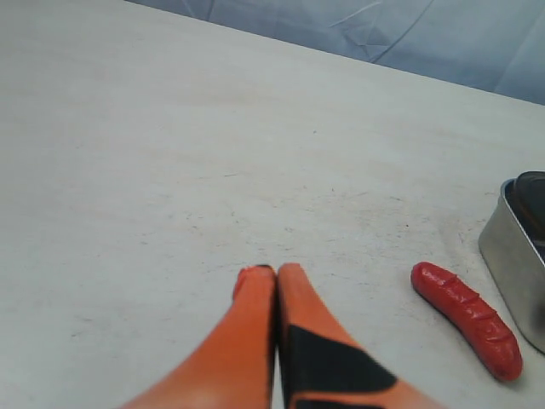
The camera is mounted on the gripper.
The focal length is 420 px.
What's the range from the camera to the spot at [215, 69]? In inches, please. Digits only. 20.9
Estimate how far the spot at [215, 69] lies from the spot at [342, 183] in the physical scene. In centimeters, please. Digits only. 23.3
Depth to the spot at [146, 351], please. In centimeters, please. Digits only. 25.1
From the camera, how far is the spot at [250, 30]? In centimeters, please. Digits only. 70.8
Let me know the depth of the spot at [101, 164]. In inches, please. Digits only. 14.1
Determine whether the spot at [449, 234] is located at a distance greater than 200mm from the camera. Yep.
